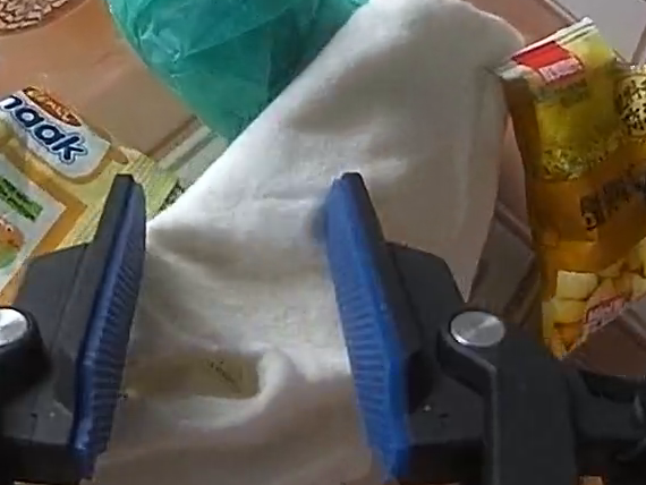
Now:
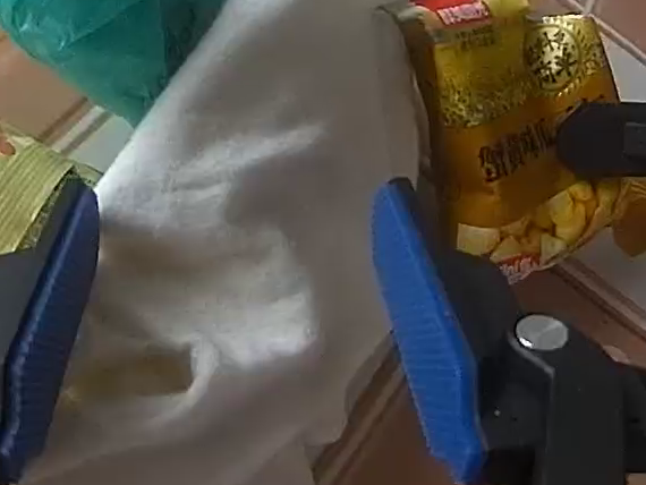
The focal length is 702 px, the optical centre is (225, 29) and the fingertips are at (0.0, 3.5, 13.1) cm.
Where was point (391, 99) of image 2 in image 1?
[482, 145]
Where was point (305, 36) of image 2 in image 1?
[407, 78]
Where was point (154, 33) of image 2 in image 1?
[263, 61]
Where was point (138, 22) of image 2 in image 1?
[250, 49]
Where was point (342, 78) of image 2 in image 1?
[438, 120]
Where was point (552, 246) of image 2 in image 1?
[641, 286]
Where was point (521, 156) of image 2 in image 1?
[615, 203]
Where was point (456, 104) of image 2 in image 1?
[558, 158]
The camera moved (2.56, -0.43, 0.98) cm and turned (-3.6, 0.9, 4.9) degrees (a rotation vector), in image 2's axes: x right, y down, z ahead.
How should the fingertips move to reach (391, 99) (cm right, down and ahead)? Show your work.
In image 1: (482, 145)
Lens distortion: too large to triangulate
Depth ≈ 14.8 cm
Right of the camera = (x - centre x) · depth / focal length = (391 - 225) · 14.8 / 702 = 3.5 cm
Down from the camera = (y - centre y) · depth / focal length = (99 - 29) · 14.8 / 702 = 1.5 cm
Offset = (right, down, depth) - fingertips = (3.5, 1.5, 14.8) - (0.0, 3.5, 13.1) = (3.5, -2.0, 1.7) cm
Is that point where the fingertips would close? no
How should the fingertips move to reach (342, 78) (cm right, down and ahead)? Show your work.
In image 1: (438, 120)
Lens distortion: too large to triangulate
Depth ≈ 14.0 cm
Right of the camera = (x - centre x) · depth / focal length = (342 - 225) · 14.0 / 702 = 2.3 cm
Down from the camera = (y - centre y) · depth / focal length = (78 - 29) · 14.0 / 702 = 1.0 cm
Offset = (right, down, depth) - fingertips = (2.3, 1.0, 14.0) - (0.0, 3.5, 13.1) = (2.3, -2.5, 0.9) cm
Is that point where the fingertips would close? no
